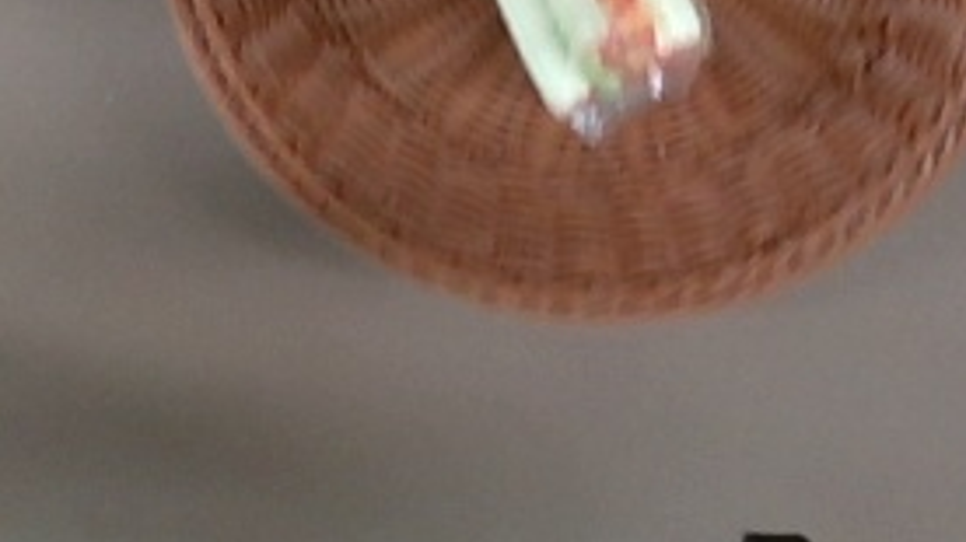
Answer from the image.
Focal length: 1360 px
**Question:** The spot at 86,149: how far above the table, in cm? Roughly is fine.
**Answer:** ~0 centimetres

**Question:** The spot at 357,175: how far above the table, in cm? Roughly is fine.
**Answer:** ~4 centimetres

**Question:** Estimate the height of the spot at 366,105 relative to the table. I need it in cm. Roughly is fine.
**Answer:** ~2 centimetres

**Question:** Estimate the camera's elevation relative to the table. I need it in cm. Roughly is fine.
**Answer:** ~49 centimetres

